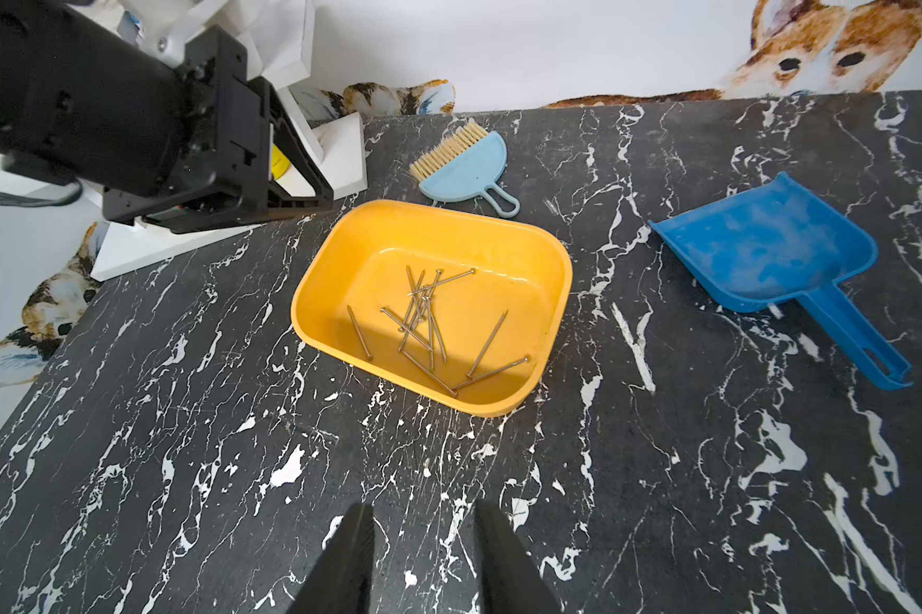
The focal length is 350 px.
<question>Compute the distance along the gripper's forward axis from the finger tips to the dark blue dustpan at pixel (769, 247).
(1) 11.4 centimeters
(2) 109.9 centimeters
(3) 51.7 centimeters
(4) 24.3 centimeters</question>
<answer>(4) 24.3 centimeters</answer>
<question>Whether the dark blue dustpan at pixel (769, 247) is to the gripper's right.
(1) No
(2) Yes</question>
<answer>(2) Yes</answer>
